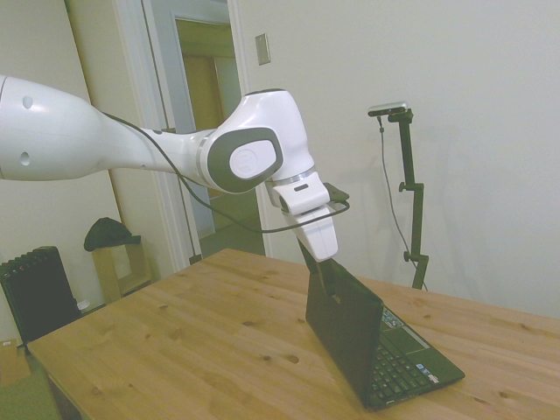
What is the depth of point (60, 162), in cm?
36.7
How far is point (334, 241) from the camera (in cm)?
50.6
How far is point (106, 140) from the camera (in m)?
0.430
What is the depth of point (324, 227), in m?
0.499
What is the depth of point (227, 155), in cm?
45.3
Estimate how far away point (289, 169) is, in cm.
52.0
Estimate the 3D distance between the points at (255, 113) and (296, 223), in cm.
19.1
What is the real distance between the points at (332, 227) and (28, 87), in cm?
39.4
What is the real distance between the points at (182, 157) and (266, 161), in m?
0.152
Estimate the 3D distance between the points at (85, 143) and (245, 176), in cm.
19.2
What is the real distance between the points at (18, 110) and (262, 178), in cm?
27.8
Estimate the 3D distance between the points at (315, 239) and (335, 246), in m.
0.034
